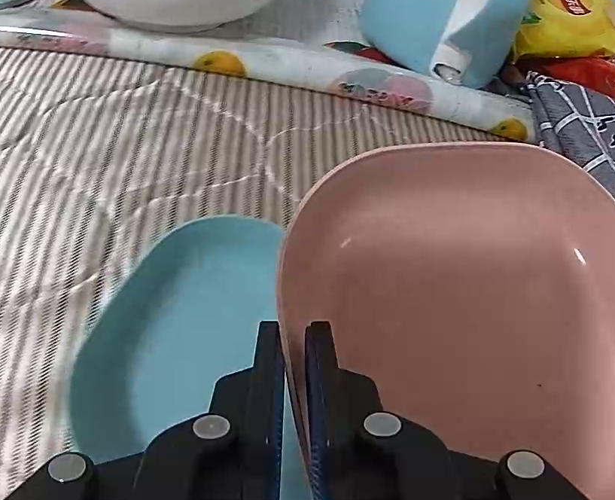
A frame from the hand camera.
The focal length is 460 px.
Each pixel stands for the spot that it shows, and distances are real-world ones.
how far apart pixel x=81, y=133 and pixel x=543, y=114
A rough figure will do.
14 inches.

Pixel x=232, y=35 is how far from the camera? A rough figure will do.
13 inches.

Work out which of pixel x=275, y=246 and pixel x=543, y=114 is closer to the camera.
Pixel x=275, y=246.

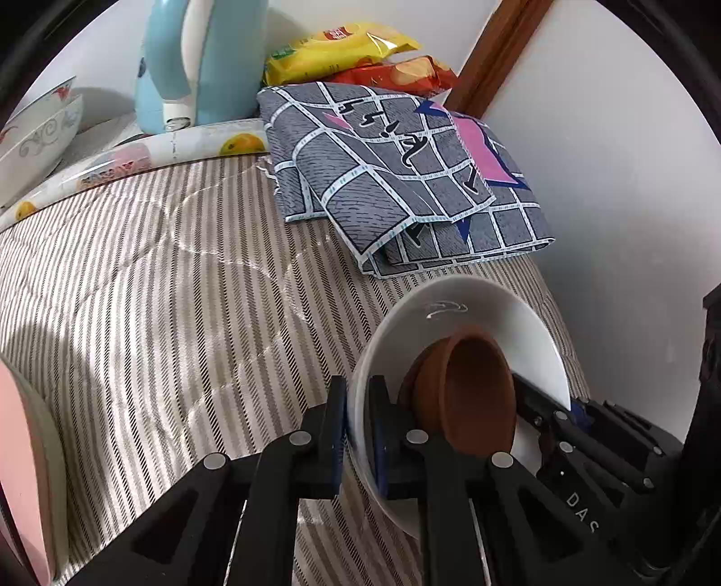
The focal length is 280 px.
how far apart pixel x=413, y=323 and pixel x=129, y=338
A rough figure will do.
6 inches.

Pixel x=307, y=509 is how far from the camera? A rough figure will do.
4 inches.

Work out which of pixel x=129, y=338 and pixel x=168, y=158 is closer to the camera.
Pixel x=129, y=338.

